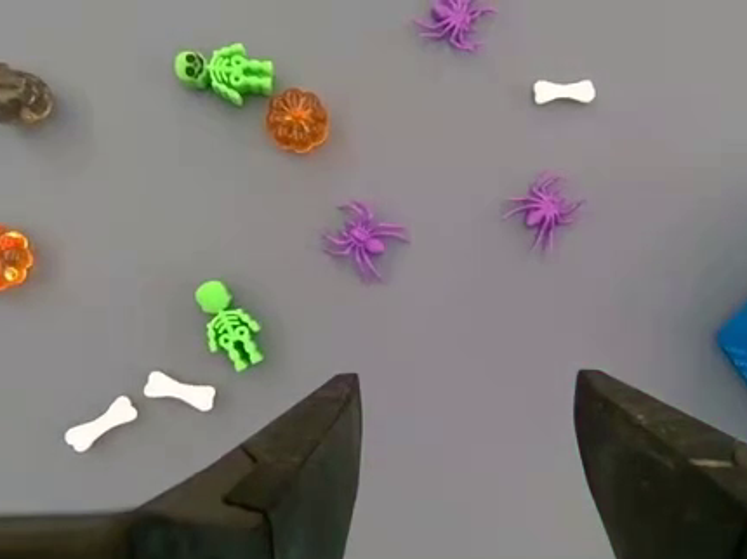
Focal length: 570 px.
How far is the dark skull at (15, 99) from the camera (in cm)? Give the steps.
Real size ≈ 1.8 cm
Endpoints: (15, 70), (15, 122)
Size in the image = 122 − 70 = 52 px
Distance from the camera = focal length × real size / size in the image = 570 × 1.8 / 52 = 19.7 cm
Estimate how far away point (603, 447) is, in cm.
9.2
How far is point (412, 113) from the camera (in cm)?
22.6
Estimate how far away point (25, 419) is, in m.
0.202
